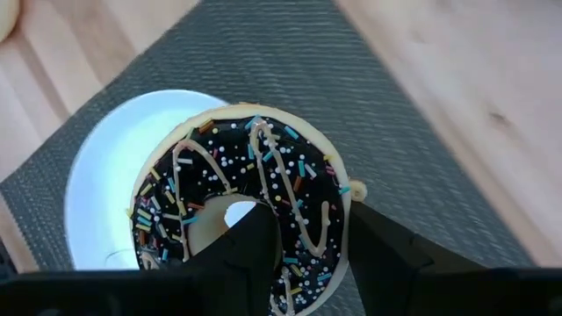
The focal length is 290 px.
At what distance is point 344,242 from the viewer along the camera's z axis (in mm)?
89

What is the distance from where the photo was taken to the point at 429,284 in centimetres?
5.4

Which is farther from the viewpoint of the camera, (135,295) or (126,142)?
(126,142)

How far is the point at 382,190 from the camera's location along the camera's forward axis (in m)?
0.197

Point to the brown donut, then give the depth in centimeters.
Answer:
(250, 206), 9.5 centimeters

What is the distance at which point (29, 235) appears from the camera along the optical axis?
274 millimetres

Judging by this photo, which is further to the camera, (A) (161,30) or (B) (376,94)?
(A) (161,30)

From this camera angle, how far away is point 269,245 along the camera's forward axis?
0.265 ft

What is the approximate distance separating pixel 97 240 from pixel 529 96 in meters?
0.332

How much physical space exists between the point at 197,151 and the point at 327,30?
16.2cm

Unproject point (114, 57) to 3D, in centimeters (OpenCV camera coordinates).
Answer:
(-14.8, -9.1, 25.1)

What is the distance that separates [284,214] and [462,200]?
0.503 feet

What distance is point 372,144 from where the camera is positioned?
199mm

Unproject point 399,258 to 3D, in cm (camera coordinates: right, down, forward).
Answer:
(2.6, 2.2, 6.4)

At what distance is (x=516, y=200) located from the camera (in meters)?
0.178

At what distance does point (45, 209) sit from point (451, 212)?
1.136ft

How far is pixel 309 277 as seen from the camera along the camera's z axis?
0.090 metres
